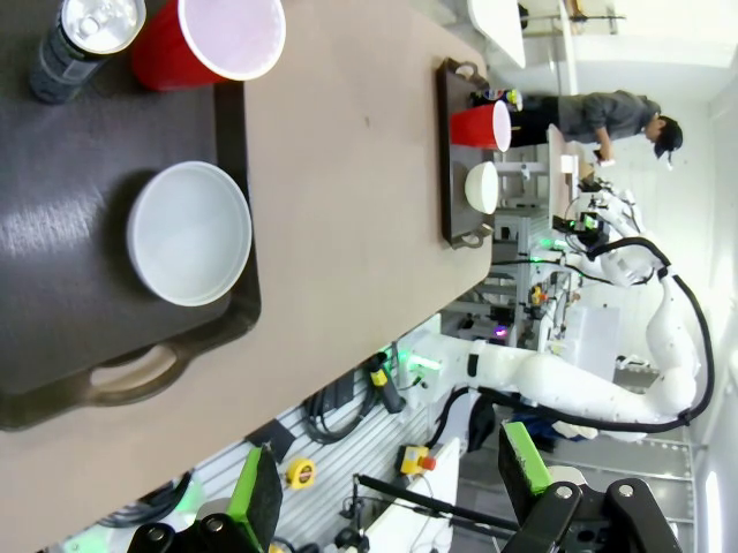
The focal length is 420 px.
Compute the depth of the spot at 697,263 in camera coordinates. Approximately 12.0 ft.
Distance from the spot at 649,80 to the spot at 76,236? Looks like 16.7 ft.
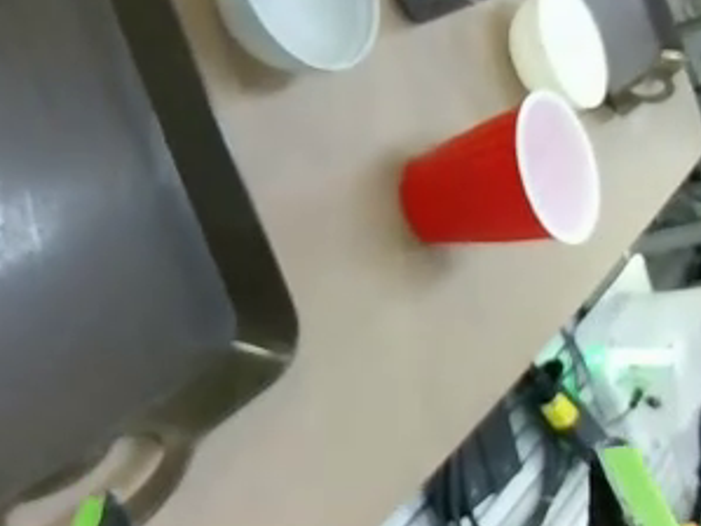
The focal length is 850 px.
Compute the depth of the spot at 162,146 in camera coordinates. Approximately 1.4 ft.
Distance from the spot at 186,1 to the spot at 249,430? Looks like 0.8 ft.
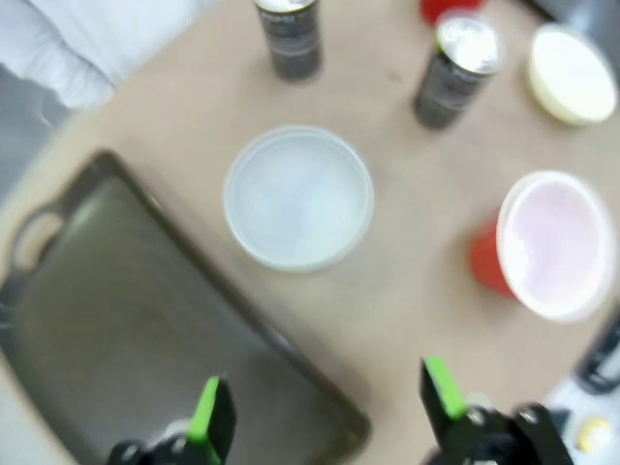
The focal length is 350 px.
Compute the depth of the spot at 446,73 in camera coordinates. Approximately 0.7 ft.
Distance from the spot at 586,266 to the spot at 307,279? Looks like 0.7 ft.
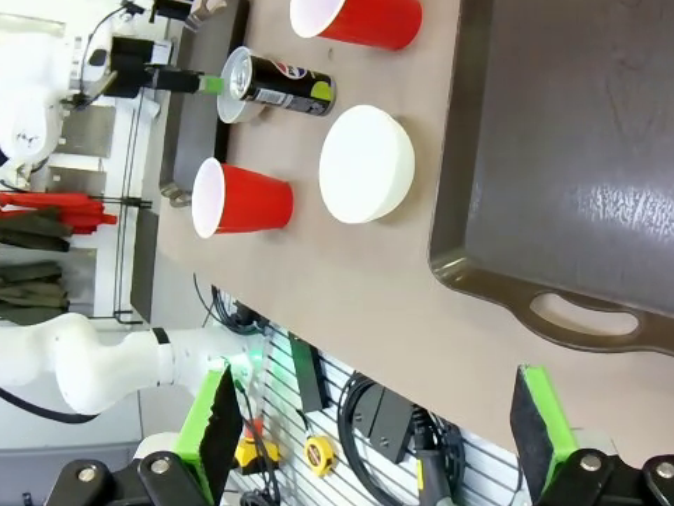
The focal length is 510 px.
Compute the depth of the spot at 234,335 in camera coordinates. Approximately 3.3 ft.
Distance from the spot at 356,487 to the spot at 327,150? Looks like 1.8 ft.
